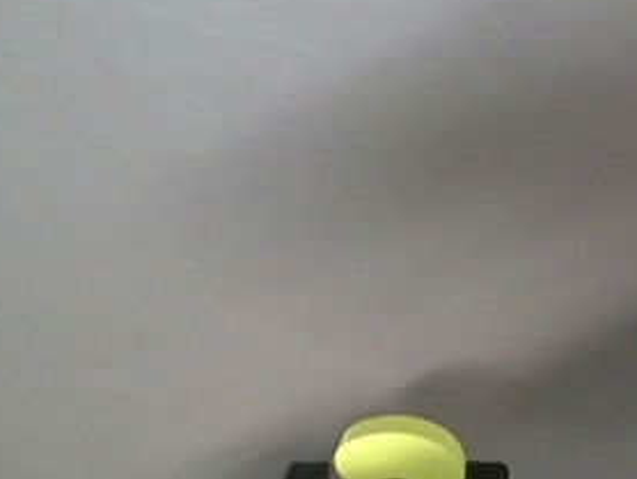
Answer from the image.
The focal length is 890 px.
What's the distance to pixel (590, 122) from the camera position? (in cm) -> About 16.7 centimetres from the camera.
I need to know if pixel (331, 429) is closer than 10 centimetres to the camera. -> No.
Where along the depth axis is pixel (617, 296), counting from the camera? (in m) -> That's 0.175 metres.
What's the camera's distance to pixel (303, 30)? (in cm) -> 17.3 centimetres, roughly.
